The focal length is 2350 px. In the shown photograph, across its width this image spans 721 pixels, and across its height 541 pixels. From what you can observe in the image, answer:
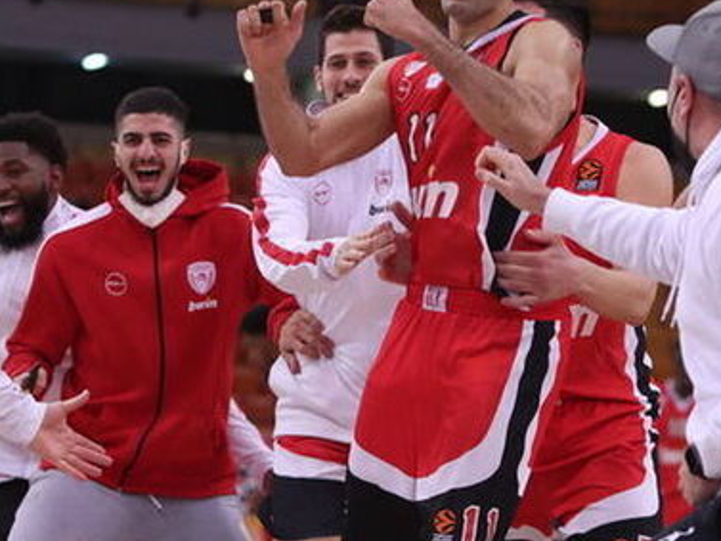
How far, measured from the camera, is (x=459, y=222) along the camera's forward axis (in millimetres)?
6564

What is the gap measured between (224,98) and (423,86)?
820 inches

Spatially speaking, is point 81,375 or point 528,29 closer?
point 528,29

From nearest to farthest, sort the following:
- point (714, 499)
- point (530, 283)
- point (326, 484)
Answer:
1. point (714, 499)
2. point (530, 283)
3. point (326, 484)

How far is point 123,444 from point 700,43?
122 inches

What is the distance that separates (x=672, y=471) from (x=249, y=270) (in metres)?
7.23

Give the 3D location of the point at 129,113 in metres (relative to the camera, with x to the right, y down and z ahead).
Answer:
(-0.82, -0.56, 8.33)

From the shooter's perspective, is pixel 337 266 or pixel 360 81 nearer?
pixel 337 266

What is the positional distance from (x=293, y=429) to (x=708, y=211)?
9.90 ft

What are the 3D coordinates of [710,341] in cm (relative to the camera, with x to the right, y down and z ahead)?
(79, 16, 532)

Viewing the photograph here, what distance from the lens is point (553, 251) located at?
6085 mm

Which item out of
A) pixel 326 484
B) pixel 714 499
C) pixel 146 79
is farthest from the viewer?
pixel 146 79

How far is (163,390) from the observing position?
8.01 metres

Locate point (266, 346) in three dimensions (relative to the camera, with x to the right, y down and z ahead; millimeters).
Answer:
(-915, 747, 22925)

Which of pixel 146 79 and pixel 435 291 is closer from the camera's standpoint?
pixel 435 291

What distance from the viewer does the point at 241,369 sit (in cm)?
2268

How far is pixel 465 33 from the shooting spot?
6.77 metres

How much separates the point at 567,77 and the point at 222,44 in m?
18.2

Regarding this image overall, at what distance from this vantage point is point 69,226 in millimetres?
8225

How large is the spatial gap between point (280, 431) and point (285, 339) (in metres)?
0.33

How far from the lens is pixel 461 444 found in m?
6.45

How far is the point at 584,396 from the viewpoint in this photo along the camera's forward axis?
23.7 ft

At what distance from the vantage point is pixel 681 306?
539 centimetres
